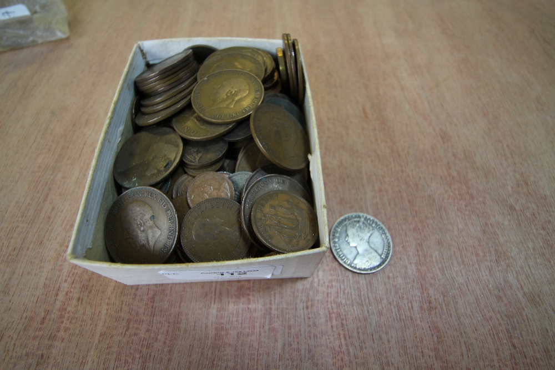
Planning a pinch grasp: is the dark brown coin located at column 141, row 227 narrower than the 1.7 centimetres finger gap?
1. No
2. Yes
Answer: 1. No
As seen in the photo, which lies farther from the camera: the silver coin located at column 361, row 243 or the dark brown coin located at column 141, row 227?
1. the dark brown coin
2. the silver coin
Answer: 2. the silver coin
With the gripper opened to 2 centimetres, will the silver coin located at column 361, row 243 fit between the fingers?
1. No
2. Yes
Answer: 1. No
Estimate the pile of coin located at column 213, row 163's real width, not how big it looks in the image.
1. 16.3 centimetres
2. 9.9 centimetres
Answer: 2. 9.9 centimetres
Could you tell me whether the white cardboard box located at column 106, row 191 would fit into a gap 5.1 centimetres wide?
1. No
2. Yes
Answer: 1. No
